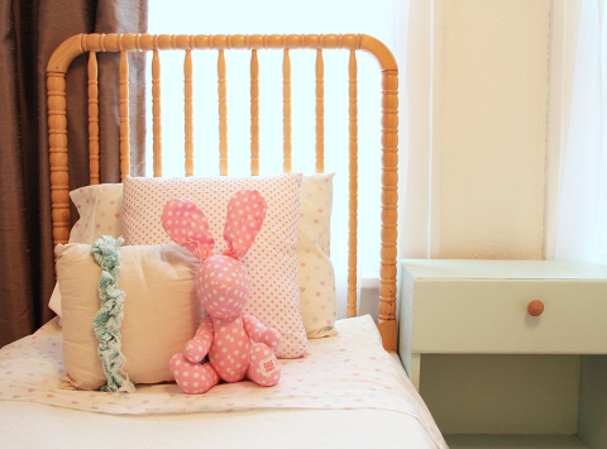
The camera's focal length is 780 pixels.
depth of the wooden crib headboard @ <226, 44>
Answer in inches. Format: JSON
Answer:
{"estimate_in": 84.3}
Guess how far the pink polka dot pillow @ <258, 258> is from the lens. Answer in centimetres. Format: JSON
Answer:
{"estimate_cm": 187.5}
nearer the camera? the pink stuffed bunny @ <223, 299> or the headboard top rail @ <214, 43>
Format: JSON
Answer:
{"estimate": "pink stuffed bunny"}
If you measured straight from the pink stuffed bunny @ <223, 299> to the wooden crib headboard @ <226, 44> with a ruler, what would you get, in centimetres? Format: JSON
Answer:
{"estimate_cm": 82.8}
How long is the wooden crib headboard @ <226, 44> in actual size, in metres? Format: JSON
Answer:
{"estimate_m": 1.006}
